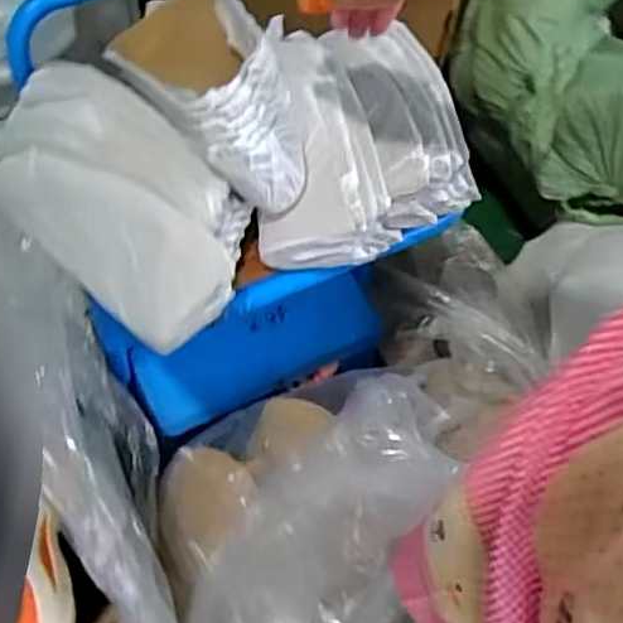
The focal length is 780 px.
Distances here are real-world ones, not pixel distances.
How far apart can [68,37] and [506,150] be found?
0.70 meters

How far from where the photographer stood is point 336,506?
66.0 cm

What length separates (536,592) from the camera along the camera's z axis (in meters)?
0.49

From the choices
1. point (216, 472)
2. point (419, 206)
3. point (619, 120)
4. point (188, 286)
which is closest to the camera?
point (188, 286)

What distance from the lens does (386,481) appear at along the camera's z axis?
0.68m

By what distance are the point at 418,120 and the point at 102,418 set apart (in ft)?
1.49

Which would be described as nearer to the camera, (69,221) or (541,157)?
(69,221)

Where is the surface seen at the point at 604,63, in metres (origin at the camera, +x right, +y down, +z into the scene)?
(0.426, -0.360, 1.128)

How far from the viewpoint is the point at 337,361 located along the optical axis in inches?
40.16

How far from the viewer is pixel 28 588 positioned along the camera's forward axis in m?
0.67

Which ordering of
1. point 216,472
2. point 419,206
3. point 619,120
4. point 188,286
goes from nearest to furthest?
point 188,286, point 419,206, point 216,472, point 619,120

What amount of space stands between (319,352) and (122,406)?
0.29 metres

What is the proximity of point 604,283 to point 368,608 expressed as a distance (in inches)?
21.30

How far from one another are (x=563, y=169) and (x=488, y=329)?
352 millimetres

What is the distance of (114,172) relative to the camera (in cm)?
62.0

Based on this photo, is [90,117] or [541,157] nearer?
[90,117]

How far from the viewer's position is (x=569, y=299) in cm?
105.0

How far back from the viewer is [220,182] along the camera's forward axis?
0.62 metres

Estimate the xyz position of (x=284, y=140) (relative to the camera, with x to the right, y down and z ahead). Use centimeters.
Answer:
(-2.1, -13.4, 60.6)

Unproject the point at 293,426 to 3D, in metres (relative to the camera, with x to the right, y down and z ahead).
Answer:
(-0.021, 0.134, 0.905)

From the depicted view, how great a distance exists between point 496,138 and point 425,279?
0.38 meters

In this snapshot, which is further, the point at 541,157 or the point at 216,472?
the point at 541,157

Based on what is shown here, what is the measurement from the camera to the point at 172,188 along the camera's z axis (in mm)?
618
